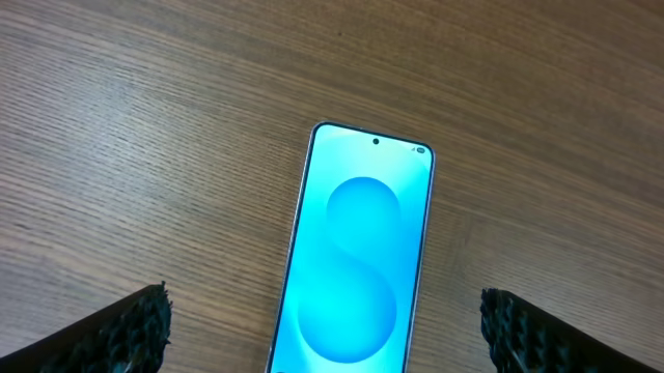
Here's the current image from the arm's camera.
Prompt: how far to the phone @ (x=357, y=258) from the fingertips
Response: roughly 82mm

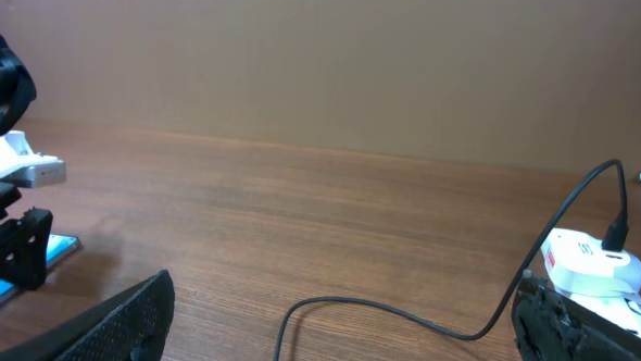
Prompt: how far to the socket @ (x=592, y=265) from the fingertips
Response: roughly 295mm

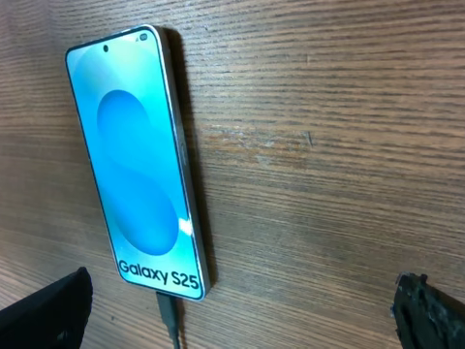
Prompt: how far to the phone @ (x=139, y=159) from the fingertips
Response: roughly 97mm

